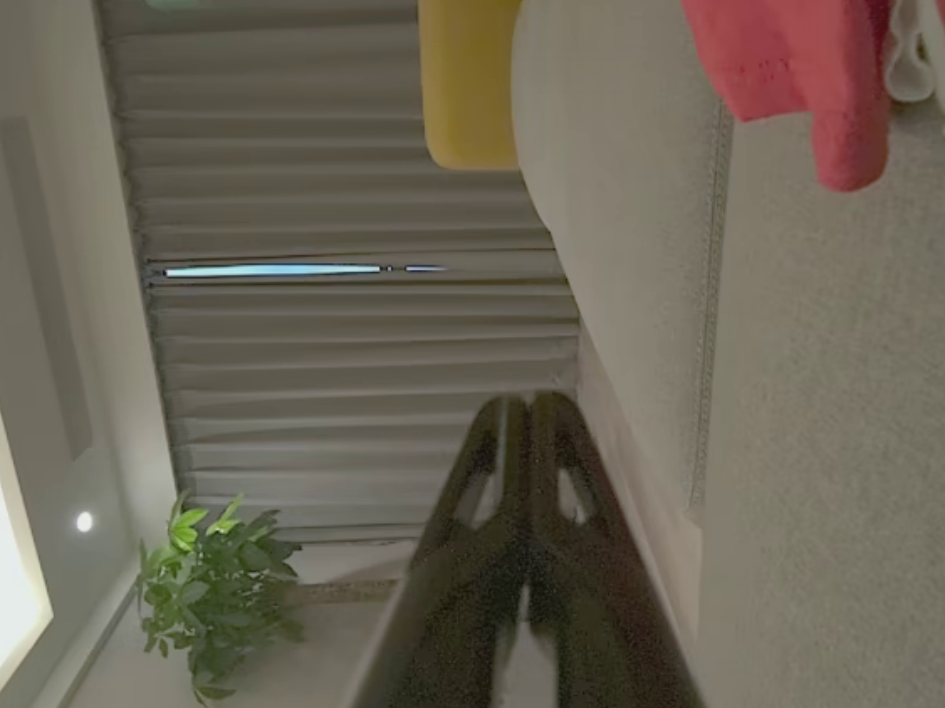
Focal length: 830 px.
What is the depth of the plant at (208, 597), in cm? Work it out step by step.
Real size ≈ 70.8 cm
Edges: (146, 647), (282, 540)
Size in the image = √((282 − 146)² + (647 − 540)²) = 173 px
Depth = focal length × real size ÷ size in the image = 830 × 70.8 ÷ 173 = 339.7 cm
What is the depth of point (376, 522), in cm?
429.0
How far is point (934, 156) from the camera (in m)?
0.201
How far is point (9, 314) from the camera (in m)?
3.211
